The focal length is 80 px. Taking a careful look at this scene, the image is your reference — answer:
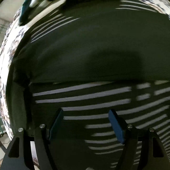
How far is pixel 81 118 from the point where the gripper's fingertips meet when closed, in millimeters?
35

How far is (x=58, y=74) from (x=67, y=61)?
0.034 m

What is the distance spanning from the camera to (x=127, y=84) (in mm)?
128

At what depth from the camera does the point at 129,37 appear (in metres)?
0.122

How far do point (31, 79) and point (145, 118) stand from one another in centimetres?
30.0

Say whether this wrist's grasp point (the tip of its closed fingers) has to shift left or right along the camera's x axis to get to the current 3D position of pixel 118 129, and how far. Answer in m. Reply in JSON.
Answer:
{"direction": "right", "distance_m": 0.034}

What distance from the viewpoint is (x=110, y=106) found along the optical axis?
0.445ft

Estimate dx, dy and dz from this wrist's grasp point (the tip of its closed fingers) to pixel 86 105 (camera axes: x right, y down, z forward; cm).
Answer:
(0.1, -0.3, 2.2)

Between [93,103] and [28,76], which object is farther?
[28,76]

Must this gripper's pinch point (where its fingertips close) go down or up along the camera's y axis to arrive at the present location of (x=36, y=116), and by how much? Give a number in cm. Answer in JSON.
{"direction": "down", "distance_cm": 4.7}

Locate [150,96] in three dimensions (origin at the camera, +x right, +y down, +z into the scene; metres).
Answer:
(0.121, 0.020, 0.112)

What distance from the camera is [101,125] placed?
0.139 m

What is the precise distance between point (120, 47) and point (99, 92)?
93mm

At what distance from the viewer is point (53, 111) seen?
0.564 feet

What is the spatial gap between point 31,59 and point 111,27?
0.233 m

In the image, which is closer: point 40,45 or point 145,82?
point 145,82

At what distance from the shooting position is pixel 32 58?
0.202m

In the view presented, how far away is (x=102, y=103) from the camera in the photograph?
0.141 m

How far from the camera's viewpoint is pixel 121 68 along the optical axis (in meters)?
0.129

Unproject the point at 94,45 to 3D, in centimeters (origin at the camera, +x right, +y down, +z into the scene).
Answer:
(1.9, -7.6, 14.2)

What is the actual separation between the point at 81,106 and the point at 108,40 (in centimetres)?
13.9

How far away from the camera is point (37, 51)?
0.194 metres

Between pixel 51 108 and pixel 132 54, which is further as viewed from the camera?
pixel 51 108

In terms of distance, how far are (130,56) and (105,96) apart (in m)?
0.088

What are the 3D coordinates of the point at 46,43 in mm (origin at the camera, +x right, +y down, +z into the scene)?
(-105, -114, 182)
